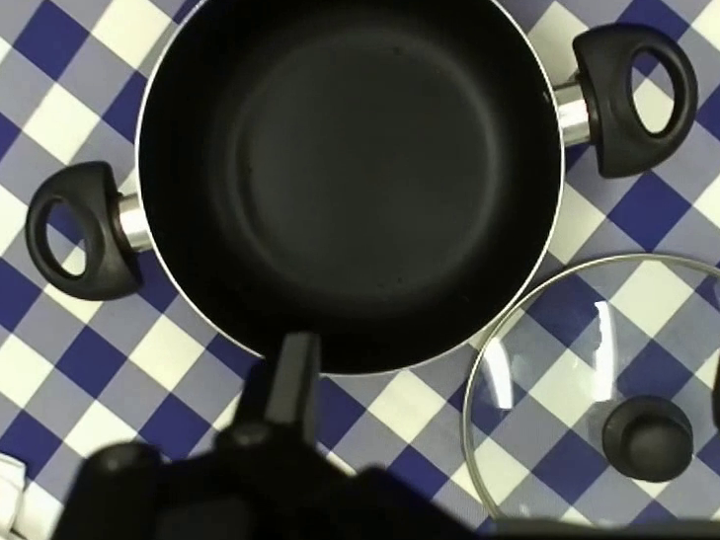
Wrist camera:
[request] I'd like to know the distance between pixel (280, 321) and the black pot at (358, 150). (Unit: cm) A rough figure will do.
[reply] 13 cm
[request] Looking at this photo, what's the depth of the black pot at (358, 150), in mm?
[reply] 518 mm
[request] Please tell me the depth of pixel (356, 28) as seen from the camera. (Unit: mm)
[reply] 500 mm
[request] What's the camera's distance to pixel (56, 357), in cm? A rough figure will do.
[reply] 56 cm
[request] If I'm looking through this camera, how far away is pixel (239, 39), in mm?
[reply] 481 mm
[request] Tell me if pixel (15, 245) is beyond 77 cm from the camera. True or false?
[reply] False
